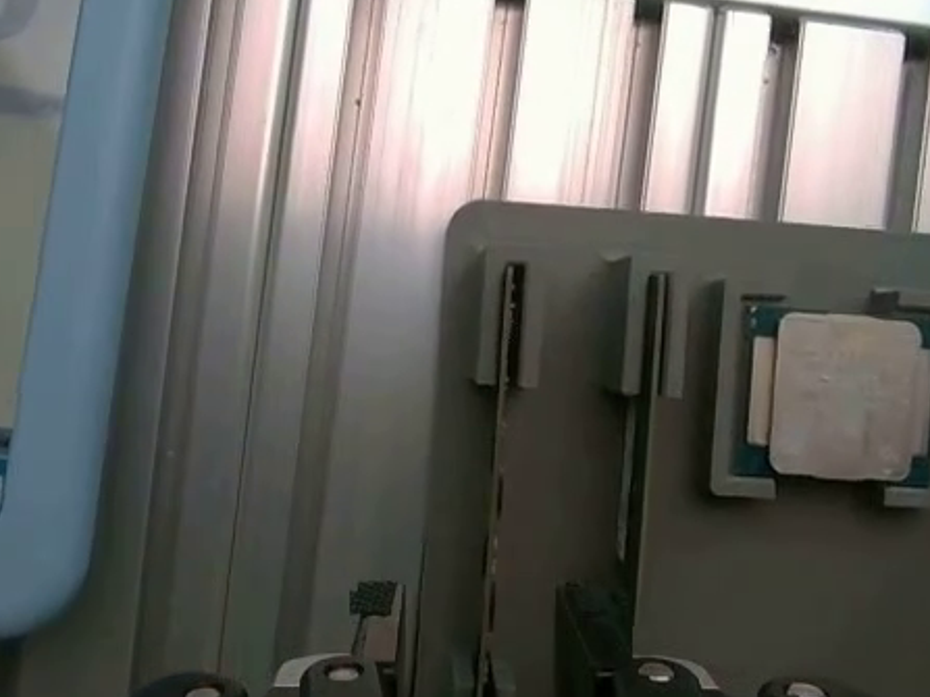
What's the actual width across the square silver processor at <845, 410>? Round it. 4 centimeters wide.
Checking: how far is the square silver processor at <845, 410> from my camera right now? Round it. It's about 21 centimeters away.
